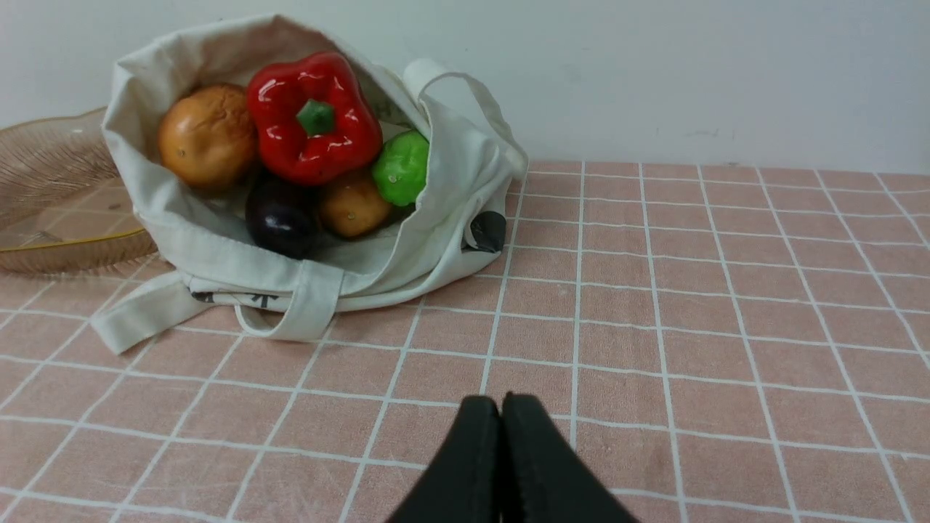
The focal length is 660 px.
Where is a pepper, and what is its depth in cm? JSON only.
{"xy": [314, 115], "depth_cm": 40.0}
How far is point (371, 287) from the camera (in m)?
0.392
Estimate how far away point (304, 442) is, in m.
0.324
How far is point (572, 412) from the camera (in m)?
0.343
